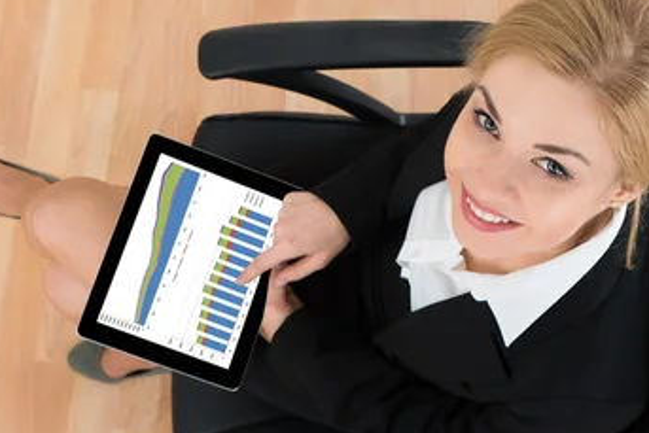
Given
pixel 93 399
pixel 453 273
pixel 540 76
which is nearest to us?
pixel 540 76

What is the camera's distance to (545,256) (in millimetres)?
1155

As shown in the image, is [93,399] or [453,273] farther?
[93,399]

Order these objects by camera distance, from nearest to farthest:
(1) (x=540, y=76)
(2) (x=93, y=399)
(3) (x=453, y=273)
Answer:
(1) (x=540, y=76) < (3) (x=453, y=273) < (2) (x=93, y=399)

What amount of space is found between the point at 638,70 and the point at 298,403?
663 millimetres

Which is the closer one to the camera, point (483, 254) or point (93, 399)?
point (483, 254)

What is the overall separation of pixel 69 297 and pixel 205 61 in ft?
1.56

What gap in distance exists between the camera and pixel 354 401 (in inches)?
50.2

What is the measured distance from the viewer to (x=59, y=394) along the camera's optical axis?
195 centimetres

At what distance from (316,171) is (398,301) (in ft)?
0.92

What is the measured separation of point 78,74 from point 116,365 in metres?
0.64

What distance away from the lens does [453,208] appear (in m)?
1.14

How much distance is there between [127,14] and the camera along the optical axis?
2103 millimetres

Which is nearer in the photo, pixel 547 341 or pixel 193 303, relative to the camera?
pixel 547 341

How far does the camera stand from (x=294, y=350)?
1.31 meters

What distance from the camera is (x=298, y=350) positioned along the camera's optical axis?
1309 millimetres

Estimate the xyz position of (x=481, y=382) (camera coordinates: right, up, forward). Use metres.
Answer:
(0.19, -0.20, 1.20)

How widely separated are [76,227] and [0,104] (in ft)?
2.21

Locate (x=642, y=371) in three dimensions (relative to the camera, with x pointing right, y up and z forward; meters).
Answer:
(0.35, -0.17, 1.07)

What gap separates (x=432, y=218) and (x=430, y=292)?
0.09 metres

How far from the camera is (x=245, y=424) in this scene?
140 centimetres

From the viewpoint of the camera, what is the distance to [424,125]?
139 cm

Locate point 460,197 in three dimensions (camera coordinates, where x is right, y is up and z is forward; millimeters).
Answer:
(151, 21, 1101)
